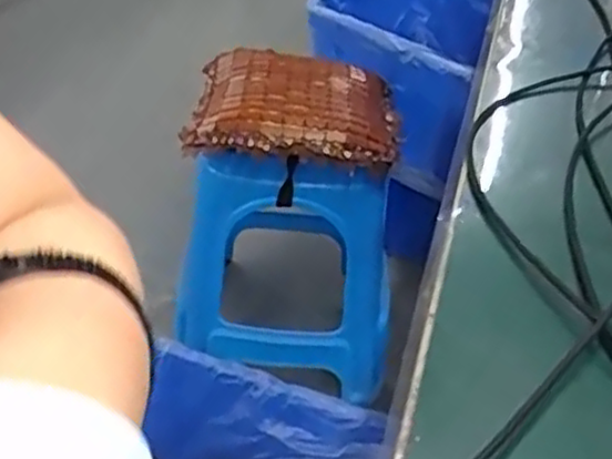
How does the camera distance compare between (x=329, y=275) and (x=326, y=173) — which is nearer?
(x=326, y=173)

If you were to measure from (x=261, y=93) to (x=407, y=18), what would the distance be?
532 millimetres

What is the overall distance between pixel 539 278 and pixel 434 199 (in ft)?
2.864

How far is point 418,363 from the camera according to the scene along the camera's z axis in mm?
375

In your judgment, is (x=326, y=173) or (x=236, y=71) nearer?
(x=326, y=173)

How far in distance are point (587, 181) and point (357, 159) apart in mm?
530

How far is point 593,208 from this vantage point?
511 millimetres

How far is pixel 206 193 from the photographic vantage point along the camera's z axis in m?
1.118

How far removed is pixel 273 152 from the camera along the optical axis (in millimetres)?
1032

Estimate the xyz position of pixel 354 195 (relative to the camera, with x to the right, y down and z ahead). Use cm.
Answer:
(6.7, -4.7, 108.9)

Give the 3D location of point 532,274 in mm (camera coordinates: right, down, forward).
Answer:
(125, 25, 437)

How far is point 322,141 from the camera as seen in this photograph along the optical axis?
3.368 feet

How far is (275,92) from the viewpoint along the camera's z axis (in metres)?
1.079

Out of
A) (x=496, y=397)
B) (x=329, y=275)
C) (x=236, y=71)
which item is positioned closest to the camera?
(x=496, y=397)

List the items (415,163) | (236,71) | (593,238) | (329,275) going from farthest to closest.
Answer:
(329,275), (415,163), (236,71), (593,238)

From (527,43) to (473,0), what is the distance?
361 mm

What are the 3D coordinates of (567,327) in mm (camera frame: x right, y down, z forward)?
(131, 49, 401)

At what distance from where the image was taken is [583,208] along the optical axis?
0.514m

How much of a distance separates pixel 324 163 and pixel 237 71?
0.229 m

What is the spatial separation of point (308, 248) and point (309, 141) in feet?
1.674

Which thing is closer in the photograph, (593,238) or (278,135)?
(593,238)

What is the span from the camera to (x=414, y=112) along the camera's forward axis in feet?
3.974

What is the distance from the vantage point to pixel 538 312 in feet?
1.371
